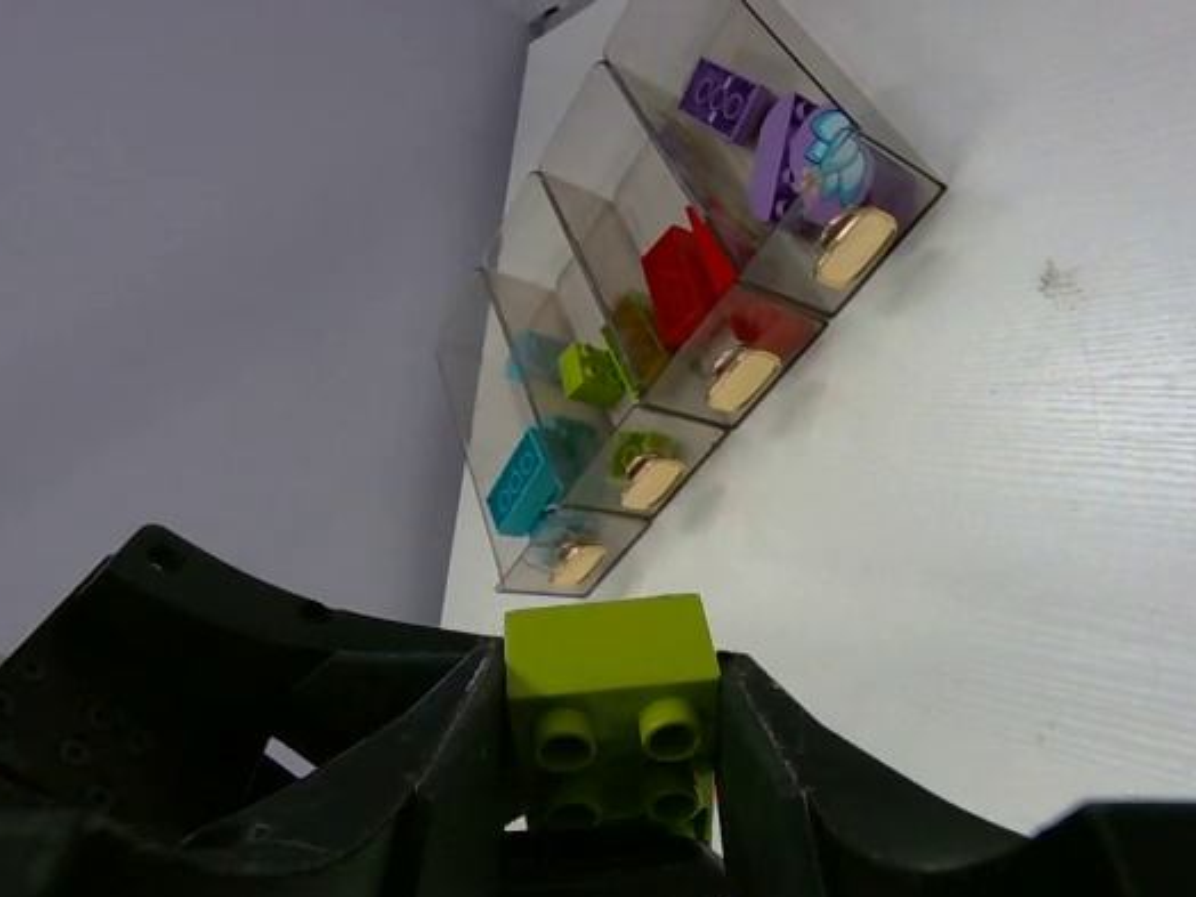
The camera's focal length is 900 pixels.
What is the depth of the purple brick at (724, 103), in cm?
45.8
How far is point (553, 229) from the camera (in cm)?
61.8
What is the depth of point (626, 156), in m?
0.585
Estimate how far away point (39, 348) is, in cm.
59.2
